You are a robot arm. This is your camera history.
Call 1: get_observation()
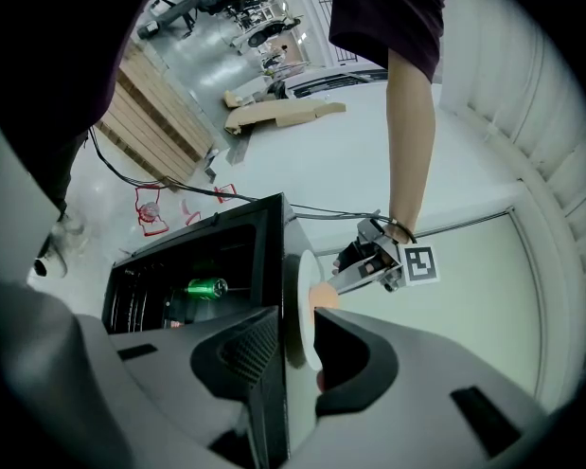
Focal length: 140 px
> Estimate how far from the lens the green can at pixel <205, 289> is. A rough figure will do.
roughly 13 in
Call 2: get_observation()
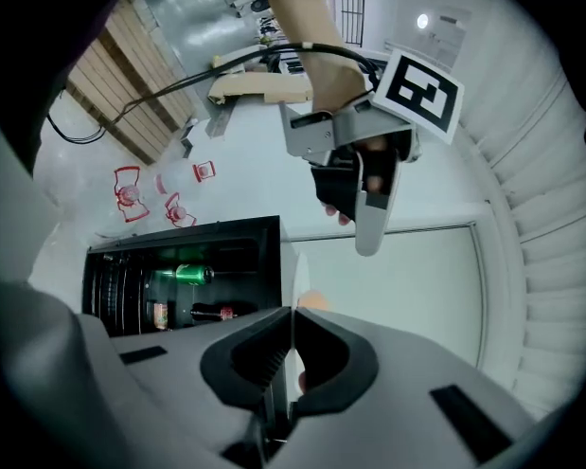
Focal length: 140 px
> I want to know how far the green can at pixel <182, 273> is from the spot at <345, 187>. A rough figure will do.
roughly 19 in
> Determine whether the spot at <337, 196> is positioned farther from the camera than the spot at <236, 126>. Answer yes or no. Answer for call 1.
no
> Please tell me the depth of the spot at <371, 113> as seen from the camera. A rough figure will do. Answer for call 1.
roughly 39 in
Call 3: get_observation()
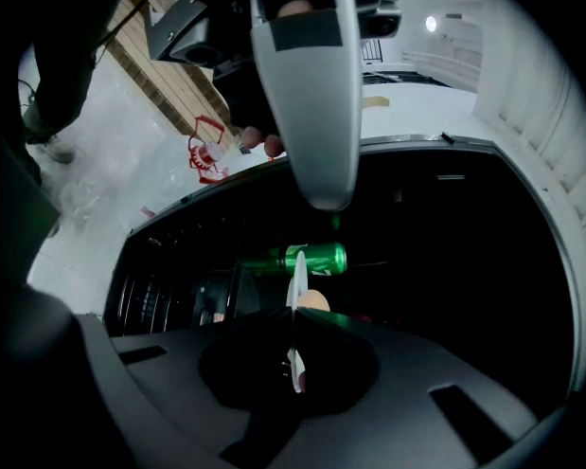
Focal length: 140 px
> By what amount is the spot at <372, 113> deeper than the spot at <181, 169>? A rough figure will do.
roughly 26 in
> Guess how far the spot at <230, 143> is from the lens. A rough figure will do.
roughly 39 in
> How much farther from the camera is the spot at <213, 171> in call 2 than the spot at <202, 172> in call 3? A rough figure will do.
20 in
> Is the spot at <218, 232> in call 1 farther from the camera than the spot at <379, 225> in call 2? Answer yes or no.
yes
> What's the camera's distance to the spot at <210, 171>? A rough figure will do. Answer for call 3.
roughly 14 in
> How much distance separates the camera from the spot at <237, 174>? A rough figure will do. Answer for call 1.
roughly 46 in
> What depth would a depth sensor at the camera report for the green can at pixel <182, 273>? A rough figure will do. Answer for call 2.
roughly 14 in
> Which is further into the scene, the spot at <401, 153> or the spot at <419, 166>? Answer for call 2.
the spot at <419, 166>
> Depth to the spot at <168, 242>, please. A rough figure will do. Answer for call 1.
roughly 9 in
